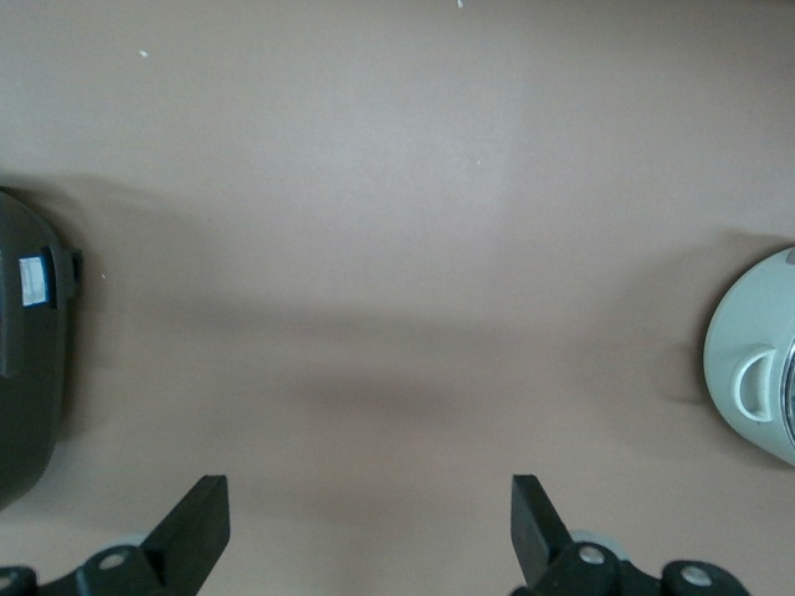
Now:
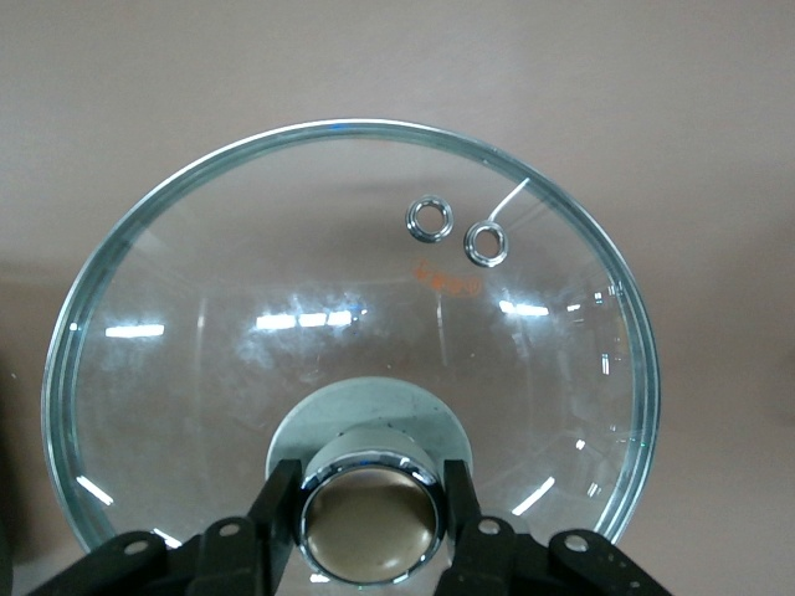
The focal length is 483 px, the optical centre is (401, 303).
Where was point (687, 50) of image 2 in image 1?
[624, 137]
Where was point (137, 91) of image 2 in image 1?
[266, 87]
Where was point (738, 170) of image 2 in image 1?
[648, 218]
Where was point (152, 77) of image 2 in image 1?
[279, 81]
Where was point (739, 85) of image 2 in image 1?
[652, 165]
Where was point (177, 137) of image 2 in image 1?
[285, 123]
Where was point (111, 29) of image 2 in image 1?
[259, 45]
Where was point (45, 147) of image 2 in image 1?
[186, 111]
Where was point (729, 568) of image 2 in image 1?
[619, 508]
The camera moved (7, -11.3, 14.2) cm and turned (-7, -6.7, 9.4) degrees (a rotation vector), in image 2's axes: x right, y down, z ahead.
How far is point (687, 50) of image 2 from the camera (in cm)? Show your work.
Same point in image 1: (624, 137)
Lens distortion: small
Without the rotation = (624, 137) rotated by (7, 6.7, -9.4) degrees = (673, 10)
Shift in y = 10 - 50 = -40 px
Pixels from centre = 10 - 303 = -293 px
Depth = (focal length · move down - pixels from centre · move ahead) / shift = (483 · (-11.3) - (-293) · 14.2) / (-40) = (-5457.9 - (-4160.6)) / (-40) = -1297.3 / (-40) = 32.4 cm
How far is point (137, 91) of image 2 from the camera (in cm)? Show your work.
Same point in image 1: (266, 87)
Lens distortion: small
Without the rotation = (266, 87) rotated by (7, 6.7, -9.4) degrees = (280, 42)
Shift in x = 280 - 137 = 143 px
Pixels from centre = 280 - 401 = -121 px
Depth = (focal length · move right - pixels from centre · move ahead) / shift = (483 · 7 - (-121) · 14.2) / 143 = (3381 - (-1718.2)) / 143 = 5099.2 / 143 = 35.7 cm
